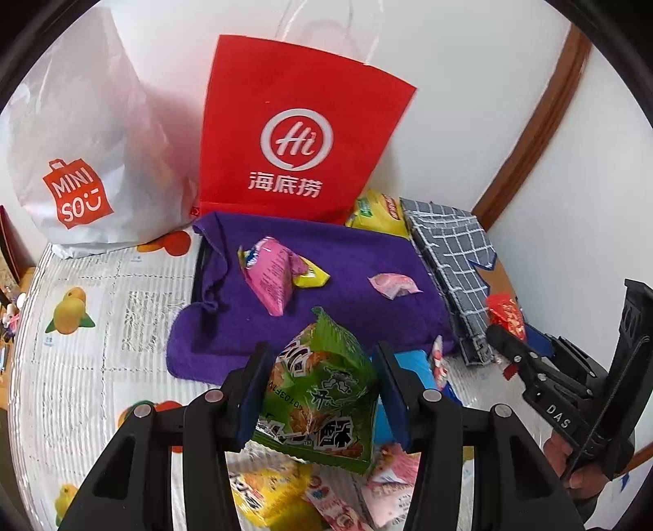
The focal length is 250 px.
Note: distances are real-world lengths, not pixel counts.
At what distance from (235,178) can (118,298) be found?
0.689ft

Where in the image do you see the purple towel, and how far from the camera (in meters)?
[351,302], 0.338 meters

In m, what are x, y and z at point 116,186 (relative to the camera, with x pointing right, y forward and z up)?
(-0.221, 0.187, 0.105)

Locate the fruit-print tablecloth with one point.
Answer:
[81,326]

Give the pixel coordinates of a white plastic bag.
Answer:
[81, 155]

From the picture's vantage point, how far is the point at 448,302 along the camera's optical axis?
372mm

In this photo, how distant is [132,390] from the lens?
18.1 cm

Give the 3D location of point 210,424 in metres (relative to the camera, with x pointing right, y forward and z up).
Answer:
(-0.032, 0.060, -0.041)

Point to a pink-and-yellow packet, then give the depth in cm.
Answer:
(273, 270), 25.4 cm

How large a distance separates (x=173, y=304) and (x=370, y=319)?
25.0 cm

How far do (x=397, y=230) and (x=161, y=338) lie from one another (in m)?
0.41

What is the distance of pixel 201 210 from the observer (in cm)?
31.0

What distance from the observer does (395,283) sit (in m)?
0.35

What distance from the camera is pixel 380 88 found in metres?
0.21

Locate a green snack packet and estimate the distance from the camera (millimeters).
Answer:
(322, 392), 87 millimeters

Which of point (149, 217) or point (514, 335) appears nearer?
point (514, 335)

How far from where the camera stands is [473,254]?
481mm

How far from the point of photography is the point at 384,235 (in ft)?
1.34

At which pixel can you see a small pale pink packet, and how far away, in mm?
[394, 284], 352 mm

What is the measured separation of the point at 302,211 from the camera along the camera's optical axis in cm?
35.2

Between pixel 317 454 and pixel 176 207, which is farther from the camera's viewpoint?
pixel 176 207

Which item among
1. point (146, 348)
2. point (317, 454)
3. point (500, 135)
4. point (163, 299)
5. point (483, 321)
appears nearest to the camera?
point (317, 454)

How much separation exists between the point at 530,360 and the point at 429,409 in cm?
12.9
